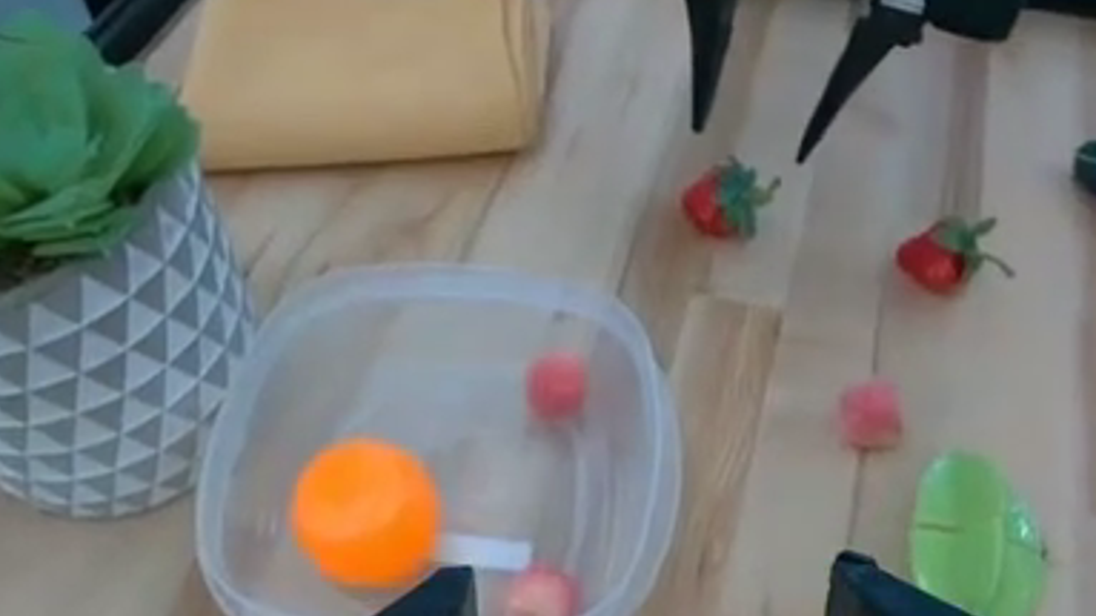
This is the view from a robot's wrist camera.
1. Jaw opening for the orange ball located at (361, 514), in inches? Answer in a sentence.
The width of the orange ball located at (361, 514) is 2.1 inches.
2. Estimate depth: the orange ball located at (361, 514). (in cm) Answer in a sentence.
From the viewpoint of this photo, the orange ball located at (361, 514) is 32.7 centimetres away.
